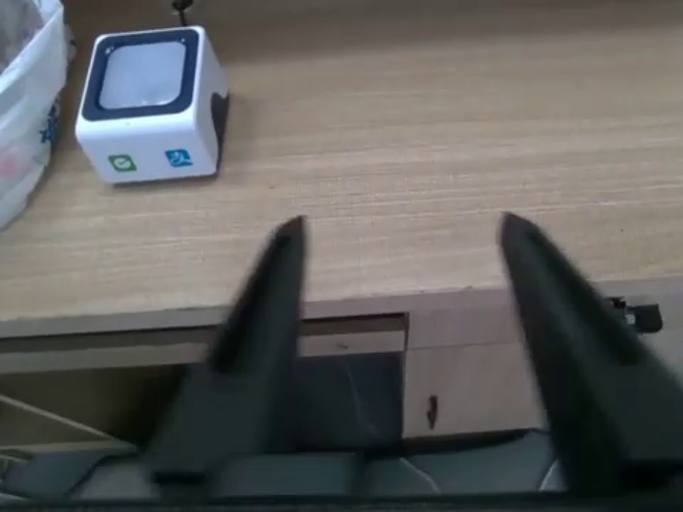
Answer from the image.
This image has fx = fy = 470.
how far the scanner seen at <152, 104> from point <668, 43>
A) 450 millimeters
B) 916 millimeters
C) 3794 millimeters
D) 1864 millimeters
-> A
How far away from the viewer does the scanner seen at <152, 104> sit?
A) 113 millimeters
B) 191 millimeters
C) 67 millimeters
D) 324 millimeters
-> D
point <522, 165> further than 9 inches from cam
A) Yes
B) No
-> A
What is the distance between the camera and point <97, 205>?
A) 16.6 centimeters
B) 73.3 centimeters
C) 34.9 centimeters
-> C
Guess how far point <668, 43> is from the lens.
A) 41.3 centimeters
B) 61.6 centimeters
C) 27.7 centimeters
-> A
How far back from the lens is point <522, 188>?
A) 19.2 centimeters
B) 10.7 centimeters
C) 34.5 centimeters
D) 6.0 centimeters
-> C
